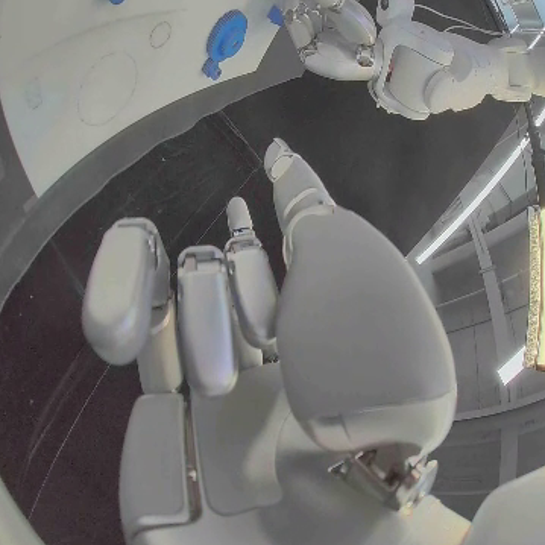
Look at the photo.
<question>Find the distance between pixel x=413, y=211 and pixel x=207, y=69. (in centimeters) Tell me briefly.</question>
<answer>The segment joining pixel x=413, y=211 and pixel x=207, y=69 has a length of 120.2 cm.</answer>
<question>How far are pixel x=277, y=20 and pixel x=454, y=263 from each other in centimeters? Tell me briefly.</question>
<answer>Measured point to point, pixel x=277, y=20 and pixel x=454, y=263 are 289.8 cm apart.</answer>
<question>Taking 50 cm as the threshold, is pixel x=207, y=69 beyond it from the camera? (Y/N)</question>
<answer>N</answer>
